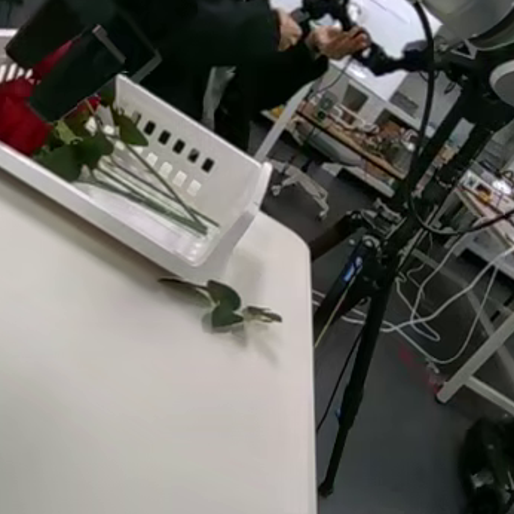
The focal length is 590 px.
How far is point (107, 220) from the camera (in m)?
0.629
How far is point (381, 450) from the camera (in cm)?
214.7
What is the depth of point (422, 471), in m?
2.190
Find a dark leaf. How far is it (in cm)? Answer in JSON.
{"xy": [128, 132], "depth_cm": 85.0}
